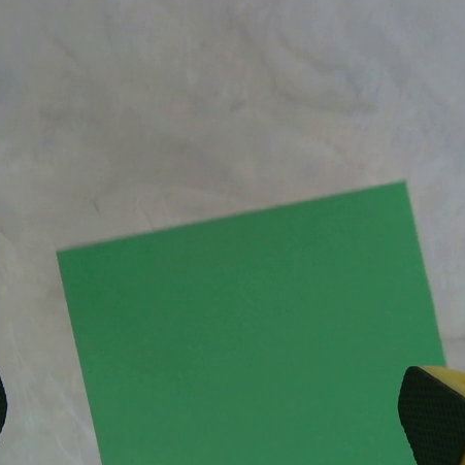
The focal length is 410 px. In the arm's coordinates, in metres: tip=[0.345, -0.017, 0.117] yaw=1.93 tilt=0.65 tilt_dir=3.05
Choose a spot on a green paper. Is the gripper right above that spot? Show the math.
Green paper: pixel (247, 342)
Going straight down, the gripper lands at: (132, 337)
Gap right in the image ≈ 0.058 m
Gap up in the image ≈ -0.006 m
Image right, in the arm's axes = (cos(yaw), sin(yaw)) = (cos(1.93), sin(1.93)) = (-0.352, 0.936)
Image up, in the arm's axes = (-sin(yaw), cos(yaw)) = (-0.936, -0.352)
Move = gap right × image right + gap up × image up = 0.058 × (-0.352, 0.936) + (-0.006) × (-0.936, -0.352) = (-0.015, 0.056) m
New position = tip + move = (0.345, -0.017) + (-0.015, 0.056) = (0.330, 0.039) m
Distance to move = √((-0.015)² + 0.056²) = 0.058 m
Lined up (within 0.02 m)? 0.058 ≥ 0.02, so no
